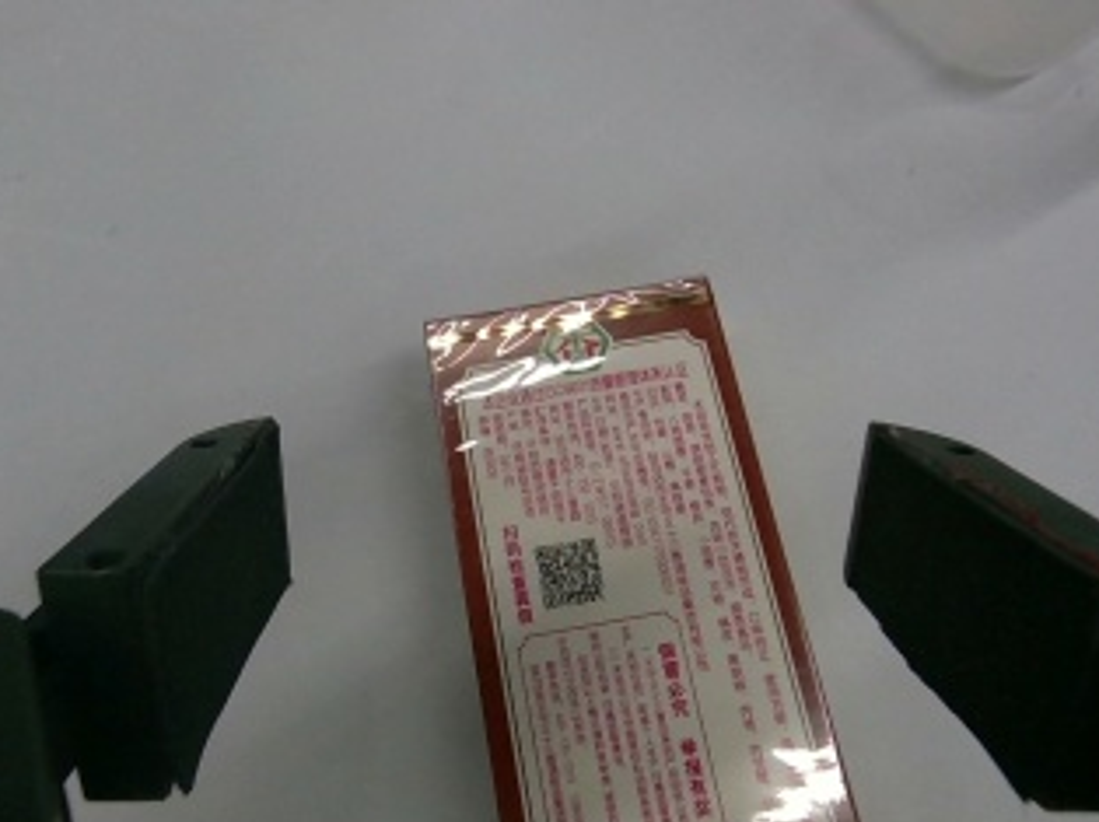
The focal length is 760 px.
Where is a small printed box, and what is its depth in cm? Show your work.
Location: (638, 578)
Edges: (465, 607), (786, 556)
Apparent size = sqrt((786 - 465)^2 + (607 - 556)^2) = 325 px
Physical size: about 5.8 cm
Depth = focal length * physical size / apparent size = 760 * 5.8 / 325 = 13.6 cm
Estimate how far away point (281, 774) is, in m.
0.152
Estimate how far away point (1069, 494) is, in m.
0.162
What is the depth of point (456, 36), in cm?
20.7
